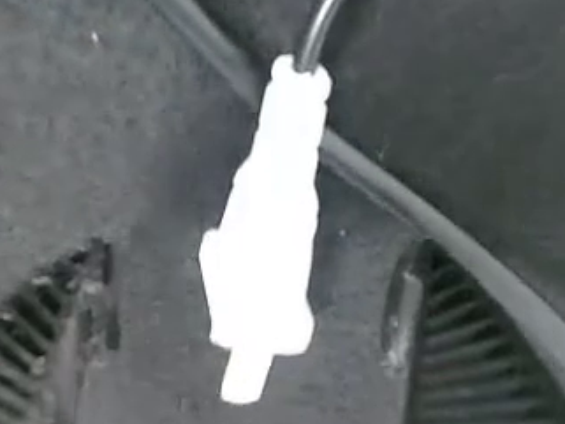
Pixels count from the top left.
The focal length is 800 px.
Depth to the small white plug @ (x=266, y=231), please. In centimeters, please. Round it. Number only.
12
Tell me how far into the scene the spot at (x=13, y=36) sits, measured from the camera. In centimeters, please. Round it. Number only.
11
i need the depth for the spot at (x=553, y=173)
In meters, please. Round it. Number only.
0.13
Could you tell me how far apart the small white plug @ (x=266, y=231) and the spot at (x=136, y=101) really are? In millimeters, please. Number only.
27
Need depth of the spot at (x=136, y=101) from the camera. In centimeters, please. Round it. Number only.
12
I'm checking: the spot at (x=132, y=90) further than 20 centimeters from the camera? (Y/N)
N
